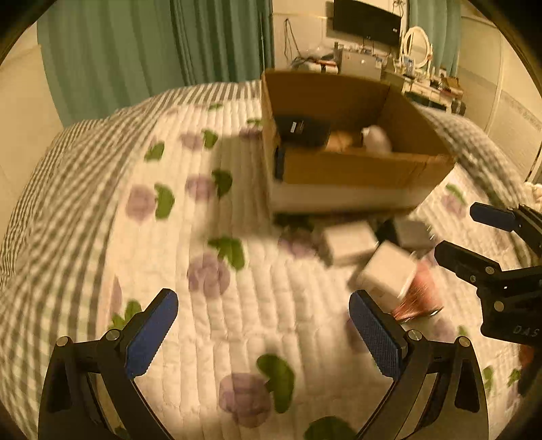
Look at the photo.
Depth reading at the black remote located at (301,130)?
About 129 millimetres

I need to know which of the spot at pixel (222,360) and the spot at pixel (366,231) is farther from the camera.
The spot at pixel (366,231)

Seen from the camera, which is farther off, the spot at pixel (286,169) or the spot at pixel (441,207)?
The spot at pixel (441,207)

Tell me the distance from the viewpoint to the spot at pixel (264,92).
About 199 millimetres

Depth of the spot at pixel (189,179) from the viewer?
About 248 millimetres

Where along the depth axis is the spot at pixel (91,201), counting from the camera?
About 168 millimetres

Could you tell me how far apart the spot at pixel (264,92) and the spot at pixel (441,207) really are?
About 293 millimetres

